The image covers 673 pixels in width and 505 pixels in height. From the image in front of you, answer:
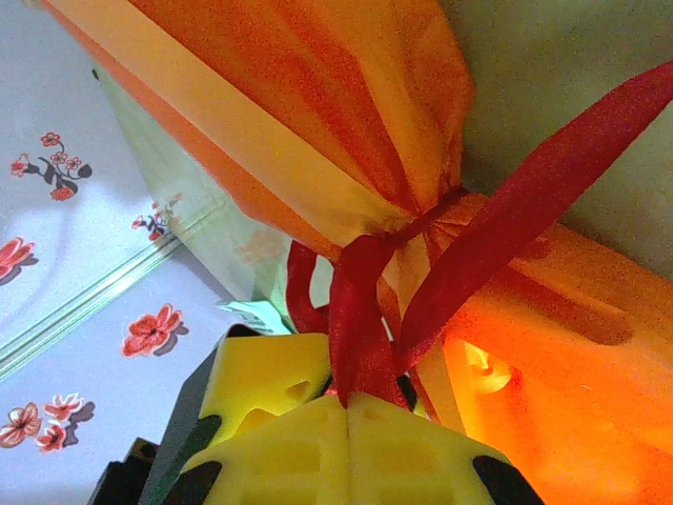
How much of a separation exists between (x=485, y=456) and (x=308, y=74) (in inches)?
4.05

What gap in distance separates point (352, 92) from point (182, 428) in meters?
0.103

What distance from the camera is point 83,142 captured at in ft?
1.644

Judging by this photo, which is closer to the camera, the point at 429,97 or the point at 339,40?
the point at 339,40

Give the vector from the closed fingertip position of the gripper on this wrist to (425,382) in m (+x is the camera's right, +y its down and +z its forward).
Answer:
(0.023, 0.001, 0.025)

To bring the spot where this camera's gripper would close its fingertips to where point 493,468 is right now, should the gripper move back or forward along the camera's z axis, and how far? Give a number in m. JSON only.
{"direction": "back", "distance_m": 0.033}

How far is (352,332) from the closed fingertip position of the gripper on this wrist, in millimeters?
18

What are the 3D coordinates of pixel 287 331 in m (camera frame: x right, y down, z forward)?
(-0.069, 0.105, 0.548)

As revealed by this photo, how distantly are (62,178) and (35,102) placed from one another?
0.391 ft

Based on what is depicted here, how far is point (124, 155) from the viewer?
56.7cm

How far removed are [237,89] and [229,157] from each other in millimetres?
42

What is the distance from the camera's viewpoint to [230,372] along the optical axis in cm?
11.5

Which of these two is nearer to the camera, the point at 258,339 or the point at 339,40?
the point at 339,40

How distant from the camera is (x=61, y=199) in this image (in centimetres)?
54.1

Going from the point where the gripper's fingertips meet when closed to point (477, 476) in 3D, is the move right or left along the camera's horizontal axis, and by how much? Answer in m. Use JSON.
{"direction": "right", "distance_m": 0.018}

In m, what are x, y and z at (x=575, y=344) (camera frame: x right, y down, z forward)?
(0.062, 0.024, 0.107)

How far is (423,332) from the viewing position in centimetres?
10.9

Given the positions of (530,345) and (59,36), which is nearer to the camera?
(530,345)

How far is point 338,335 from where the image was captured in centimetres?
9.7

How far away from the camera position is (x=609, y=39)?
10.1 cm

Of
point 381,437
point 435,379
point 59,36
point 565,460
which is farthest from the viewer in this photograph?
point 59,36

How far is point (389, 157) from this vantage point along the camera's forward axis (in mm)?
119

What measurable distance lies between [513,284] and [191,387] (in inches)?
4.05

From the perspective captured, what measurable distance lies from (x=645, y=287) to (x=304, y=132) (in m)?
0.100

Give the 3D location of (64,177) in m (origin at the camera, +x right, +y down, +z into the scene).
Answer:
(-0.353, -0.097, 0.520)

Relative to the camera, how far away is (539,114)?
12.5cm

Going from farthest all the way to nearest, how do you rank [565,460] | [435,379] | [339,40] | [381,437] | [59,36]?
1. [59,36]
2. [565,460]
3. [435,379]
4. [339,40]
5. [381,437]
